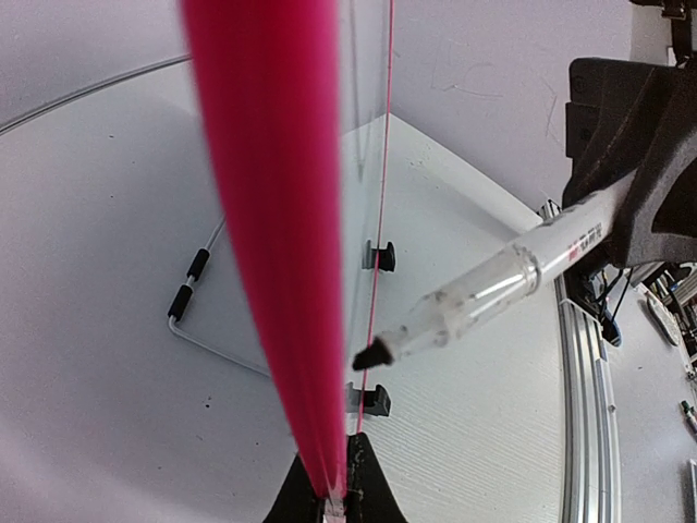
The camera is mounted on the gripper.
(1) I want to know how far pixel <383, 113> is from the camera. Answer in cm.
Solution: 65.6 centimeters
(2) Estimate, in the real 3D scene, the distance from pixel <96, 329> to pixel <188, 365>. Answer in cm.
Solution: 7.2 centimeters
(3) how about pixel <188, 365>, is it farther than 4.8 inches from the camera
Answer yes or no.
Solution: yes
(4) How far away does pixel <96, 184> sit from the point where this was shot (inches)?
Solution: 11.7 inches
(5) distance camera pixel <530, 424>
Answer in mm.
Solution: 318 millimeters
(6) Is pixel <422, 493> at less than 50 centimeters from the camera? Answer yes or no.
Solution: yes
